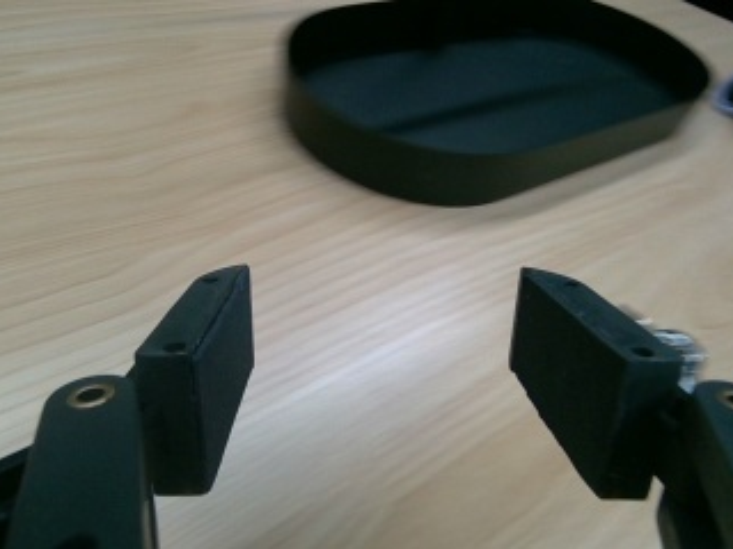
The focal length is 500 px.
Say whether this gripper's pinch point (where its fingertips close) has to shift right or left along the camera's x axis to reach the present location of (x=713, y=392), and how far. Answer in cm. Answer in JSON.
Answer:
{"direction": "right", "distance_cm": 4.3}

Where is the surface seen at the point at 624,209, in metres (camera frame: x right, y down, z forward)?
(0.132, -0.034, 0.262)

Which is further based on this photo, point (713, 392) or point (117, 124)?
point (117, 124)

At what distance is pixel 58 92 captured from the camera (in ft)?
0.795

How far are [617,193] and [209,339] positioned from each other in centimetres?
25.8

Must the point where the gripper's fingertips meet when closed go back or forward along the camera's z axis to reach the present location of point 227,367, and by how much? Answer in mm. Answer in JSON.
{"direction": "back", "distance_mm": 30}

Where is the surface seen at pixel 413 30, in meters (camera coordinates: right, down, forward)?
(0.031, -0.164, 0.335)

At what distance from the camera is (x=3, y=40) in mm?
266

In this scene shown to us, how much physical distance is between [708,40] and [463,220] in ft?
1.353

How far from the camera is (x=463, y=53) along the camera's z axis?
35.0cm

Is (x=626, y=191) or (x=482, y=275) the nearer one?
(x=482, y=275)

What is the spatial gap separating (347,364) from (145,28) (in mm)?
264

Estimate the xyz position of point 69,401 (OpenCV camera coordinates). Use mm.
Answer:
(-39, 17, 63)

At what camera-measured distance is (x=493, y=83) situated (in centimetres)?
32.8

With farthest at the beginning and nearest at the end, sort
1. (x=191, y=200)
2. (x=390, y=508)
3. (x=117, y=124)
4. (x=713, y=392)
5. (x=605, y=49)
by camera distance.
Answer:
(x=605, y=49) → (x=117, y=124) → (x=191, y=200) → (x=390, y=508) → (x=713, y=392)

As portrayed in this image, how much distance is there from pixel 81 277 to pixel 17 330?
2.7cm

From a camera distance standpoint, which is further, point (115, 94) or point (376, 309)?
point (115, 94)

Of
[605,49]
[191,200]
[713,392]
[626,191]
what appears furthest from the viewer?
[605,49]

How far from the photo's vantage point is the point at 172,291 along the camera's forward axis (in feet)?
0.576

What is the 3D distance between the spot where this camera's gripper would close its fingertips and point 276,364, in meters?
0.064

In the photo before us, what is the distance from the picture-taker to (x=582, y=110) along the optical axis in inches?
12.79

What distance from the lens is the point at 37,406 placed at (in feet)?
0.457

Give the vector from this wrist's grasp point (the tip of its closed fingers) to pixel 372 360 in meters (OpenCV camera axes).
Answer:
(-0.001, 0.022, 0.059)

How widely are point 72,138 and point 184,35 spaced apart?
0.406 feet

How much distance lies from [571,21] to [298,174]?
0.957 ft

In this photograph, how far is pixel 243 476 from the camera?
13.8cm

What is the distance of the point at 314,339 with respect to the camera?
17.3 cm
